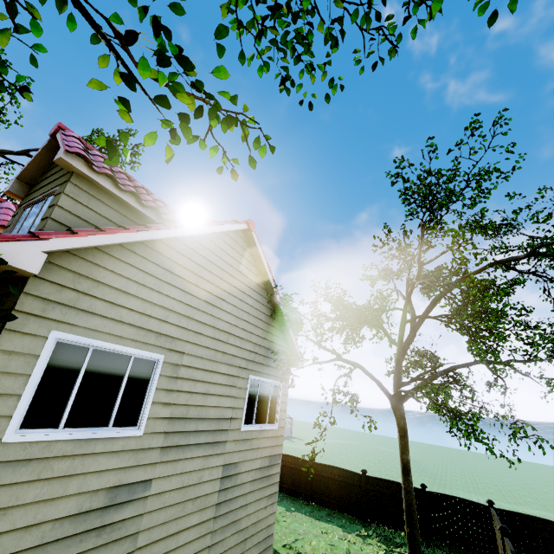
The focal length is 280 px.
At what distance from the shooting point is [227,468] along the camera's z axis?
672cm

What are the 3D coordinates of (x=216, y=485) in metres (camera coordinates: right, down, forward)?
(-1.39, 4.79, 6.38)

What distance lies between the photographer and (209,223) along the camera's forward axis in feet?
21.6

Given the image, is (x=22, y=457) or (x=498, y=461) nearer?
(x=22, y=457)

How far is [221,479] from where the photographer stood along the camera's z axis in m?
6.52

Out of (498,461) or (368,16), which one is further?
(498,461)

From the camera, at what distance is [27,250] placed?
11.7ft

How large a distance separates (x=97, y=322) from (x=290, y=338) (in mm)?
6416

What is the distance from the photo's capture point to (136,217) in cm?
575

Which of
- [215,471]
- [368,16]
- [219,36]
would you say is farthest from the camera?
[215,471]

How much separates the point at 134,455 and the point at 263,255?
5.69 metres

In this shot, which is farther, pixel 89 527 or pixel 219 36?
pixel 89 527

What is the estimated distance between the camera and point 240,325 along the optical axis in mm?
7652

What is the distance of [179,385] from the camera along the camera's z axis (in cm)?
575

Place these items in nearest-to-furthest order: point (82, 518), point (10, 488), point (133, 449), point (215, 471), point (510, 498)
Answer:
point (10, 488) → point (82, 518) → point (133, 449) → point (215, 471) → point (510, 498)

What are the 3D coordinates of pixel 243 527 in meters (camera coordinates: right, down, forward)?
(-0.85, 6.35, 7.02)

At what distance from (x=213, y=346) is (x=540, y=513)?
27.4 meters

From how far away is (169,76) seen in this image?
2752 millimetres

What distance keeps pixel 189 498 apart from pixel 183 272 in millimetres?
4670

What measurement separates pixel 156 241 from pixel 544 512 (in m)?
31.6

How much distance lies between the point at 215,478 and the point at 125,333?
4.13 m

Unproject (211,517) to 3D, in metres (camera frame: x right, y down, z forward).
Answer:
(-1.45, 5.33, 6.15)

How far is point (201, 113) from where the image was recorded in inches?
121
